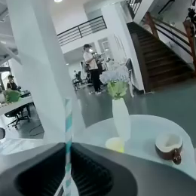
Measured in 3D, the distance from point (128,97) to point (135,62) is 0.78 m.
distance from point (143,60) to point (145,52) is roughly 1.29 m
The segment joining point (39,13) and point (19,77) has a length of 4.85 m.
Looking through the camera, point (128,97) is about 2.60 m away.
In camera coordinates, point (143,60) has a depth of 2.36 m.
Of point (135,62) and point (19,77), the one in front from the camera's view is point (135,62).
